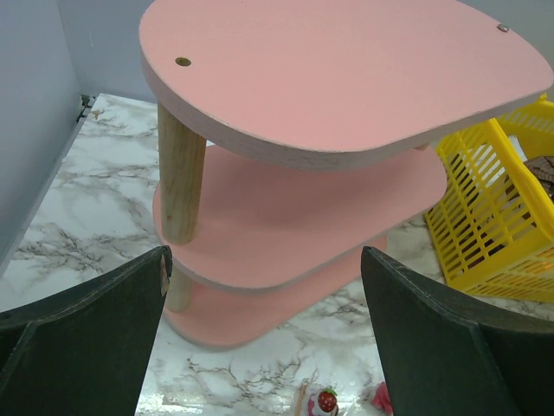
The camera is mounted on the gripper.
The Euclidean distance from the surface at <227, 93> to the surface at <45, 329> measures 13.6 cm.
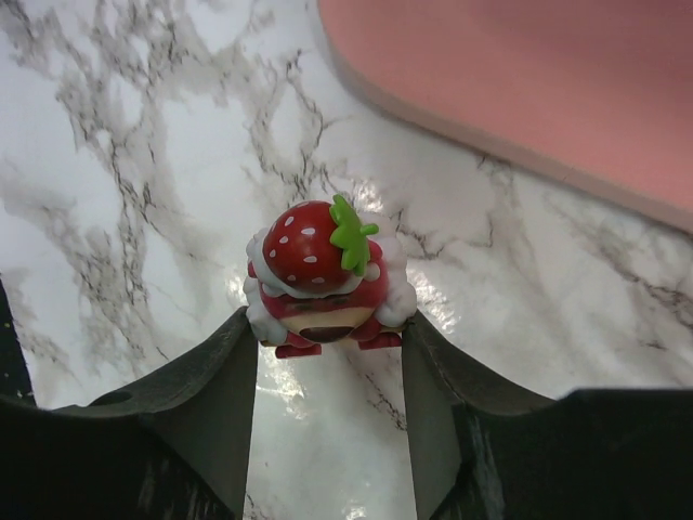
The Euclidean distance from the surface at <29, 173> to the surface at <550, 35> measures 30.7 cm.
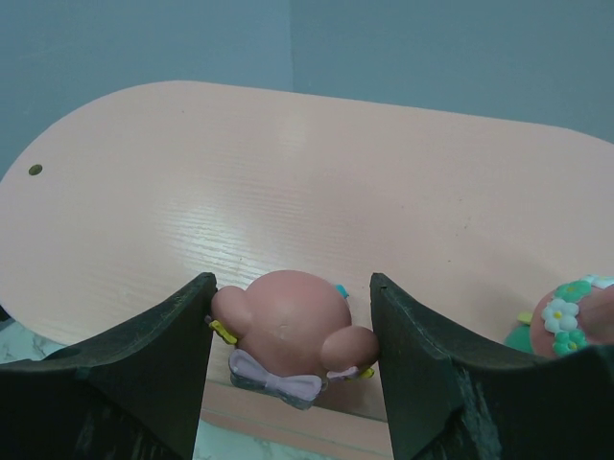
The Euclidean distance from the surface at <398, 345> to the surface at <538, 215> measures 14.1 cm.
